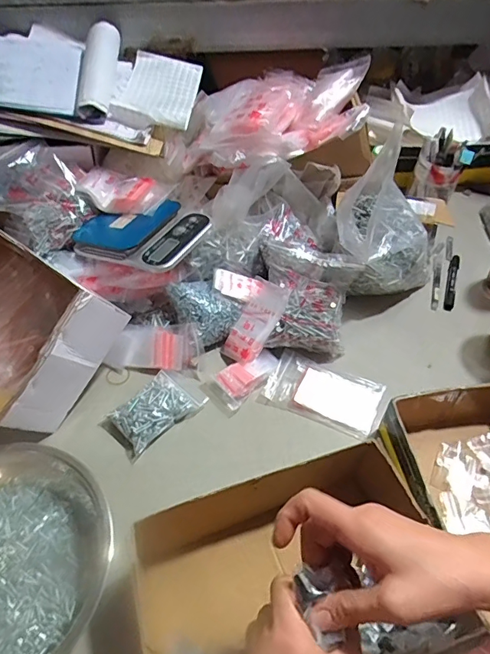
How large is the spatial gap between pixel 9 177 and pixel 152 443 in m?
0.467

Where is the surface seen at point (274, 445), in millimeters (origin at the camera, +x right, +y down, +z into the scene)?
(39, 157, 596)

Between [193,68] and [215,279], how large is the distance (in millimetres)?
437

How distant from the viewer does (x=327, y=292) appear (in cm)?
69.2

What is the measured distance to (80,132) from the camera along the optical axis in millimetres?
708

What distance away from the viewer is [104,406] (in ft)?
2.075

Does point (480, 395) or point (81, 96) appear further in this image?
point (81, 96)

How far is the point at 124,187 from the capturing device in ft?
2.387

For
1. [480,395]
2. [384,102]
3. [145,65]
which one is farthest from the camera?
[384,102]

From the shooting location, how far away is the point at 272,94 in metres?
0.733

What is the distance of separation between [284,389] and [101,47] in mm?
660

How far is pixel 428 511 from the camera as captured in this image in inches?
18.96

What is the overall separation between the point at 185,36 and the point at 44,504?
32.66 inches

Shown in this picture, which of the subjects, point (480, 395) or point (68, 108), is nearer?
point (480, 395)

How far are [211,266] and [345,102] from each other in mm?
384

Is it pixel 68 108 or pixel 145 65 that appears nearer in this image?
pixel 68 108

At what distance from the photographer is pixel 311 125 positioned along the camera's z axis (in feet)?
2.523

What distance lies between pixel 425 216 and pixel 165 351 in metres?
0.492

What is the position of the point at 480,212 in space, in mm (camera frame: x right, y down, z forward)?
(488, -237, 933)

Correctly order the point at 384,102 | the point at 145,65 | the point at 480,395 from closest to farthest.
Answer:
1. the point at 480,395
2. the point at 145,65
3. the point at 384,102

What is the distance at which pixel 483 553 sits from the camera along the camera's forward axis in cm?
31.0

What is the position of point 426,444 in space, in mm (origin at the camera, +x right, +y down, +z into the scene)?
(240, 155, 594)

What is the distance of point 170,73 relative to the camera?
2.681 feet
